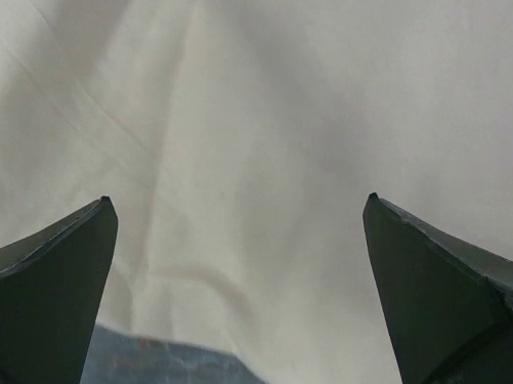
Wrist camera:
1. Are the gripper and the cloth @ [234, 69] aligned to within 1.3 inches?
no
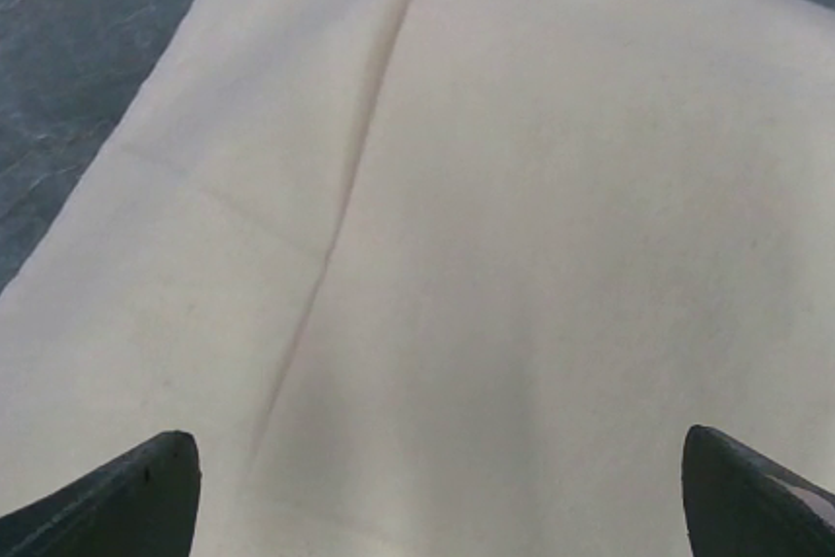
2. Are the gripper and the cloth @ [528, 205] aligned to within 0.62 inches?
no
